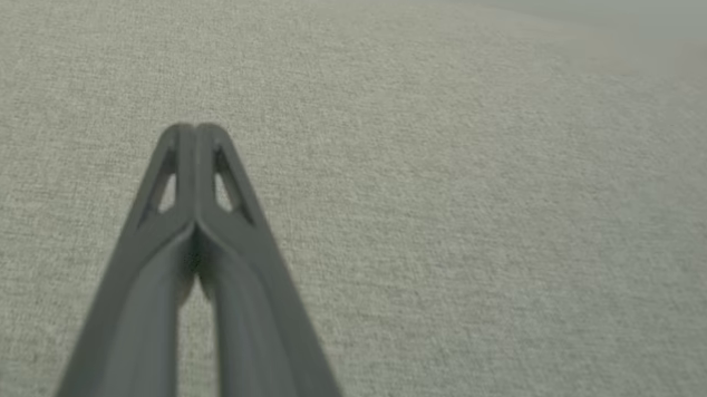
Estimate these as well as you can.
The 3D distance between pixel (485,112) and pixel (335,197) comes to 123 millimeters.
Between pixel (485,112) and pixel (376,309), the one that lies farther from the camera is pixel (485,112).
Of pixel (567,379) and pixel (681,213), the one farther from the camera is pixel (681,213).
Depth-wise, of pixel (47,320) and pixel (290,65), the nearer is pixel (47,320).
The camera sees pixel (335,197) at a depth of 237 millimeters.
